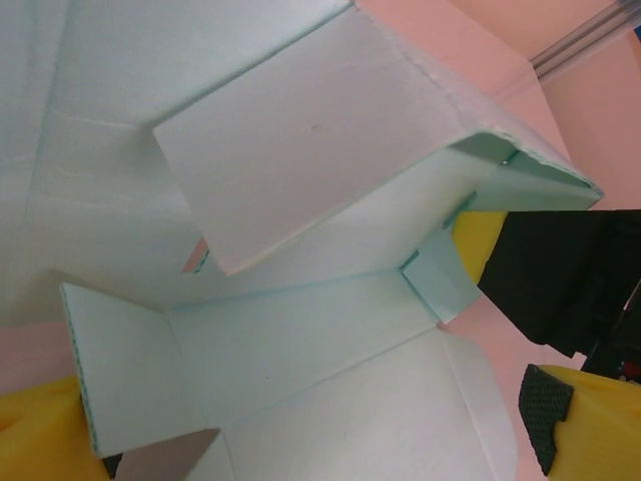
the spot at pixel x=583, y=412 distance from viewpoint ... 7 centimetres
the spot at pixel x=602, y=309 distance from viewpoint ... 15 centimetres
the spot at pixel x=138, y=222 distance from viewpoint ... 10 centimetres
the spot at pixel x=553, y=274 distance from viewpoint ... 16 centimetres
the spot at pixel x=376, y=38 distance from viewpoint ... 7 centimetres
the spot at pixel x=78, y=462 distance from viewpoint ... 7 centimetres
